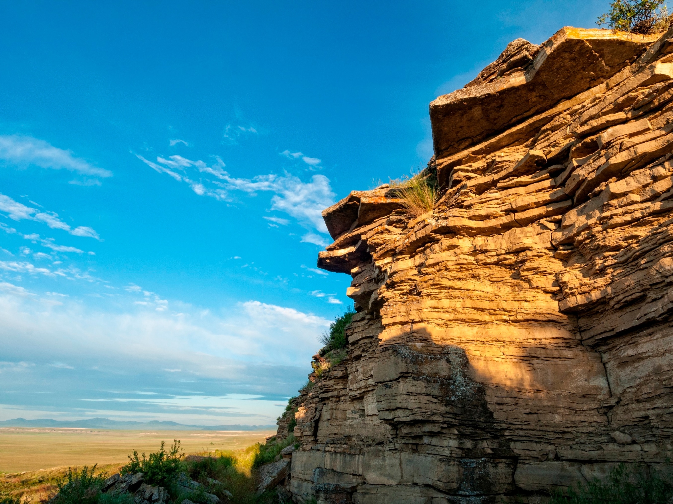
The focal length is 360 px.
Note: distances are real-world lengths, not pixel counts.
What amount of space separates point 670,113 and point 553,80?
307 centimetres

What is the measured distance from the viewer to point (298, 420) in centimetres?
1629

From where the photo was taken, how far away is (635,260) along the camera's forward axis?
6.71m

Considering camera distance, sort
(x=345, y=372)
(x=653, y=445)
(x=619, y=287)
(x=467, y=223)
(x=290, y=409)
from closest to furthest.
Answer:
(x=653, y=445), (x=619, y=287), (x=467, y=223), (x=345, y=372), (x=290, y=409)

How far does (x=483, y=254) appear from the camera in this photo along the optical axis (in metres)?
9.00

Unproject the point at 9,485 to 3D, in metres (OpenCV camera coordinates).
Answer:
(-13.90, 9.98, 16.06)

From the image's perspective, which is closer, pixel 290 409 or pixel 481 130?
pixel 481 130

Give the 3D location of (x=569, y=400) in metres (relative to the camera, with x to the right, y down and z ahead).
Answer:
(4.56, 2.92, 6.96)

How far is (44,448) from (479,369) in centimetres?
6578

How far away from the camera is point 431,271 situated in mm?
9275

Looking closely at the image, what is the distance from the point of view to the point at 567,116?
928cm

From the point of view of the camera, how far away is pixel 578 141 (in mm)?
8632

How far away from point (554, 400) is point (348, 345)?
7819mm

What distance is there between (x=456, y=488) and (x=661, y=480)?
10.3 feet

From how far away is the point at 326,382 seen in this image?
45.8 ft

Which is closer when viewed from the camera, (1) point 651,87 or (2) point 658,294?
(2) point 658,294

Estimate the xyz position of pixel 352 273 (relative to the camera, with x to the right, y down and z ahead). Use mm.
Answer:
(683, 866, 14547)

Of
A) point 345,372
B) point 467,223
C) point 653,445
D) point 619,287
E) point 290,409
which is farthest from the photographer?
point 290,409

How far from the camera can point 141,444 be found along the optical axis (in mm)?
73781

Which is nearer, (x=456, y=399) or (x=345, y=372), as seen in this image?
(x=456, y=399)

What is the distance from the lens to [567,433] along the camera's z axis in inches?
265

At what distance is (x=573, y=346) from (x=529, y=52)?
8079 mm

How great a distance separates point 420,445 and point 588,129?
824 centimetres
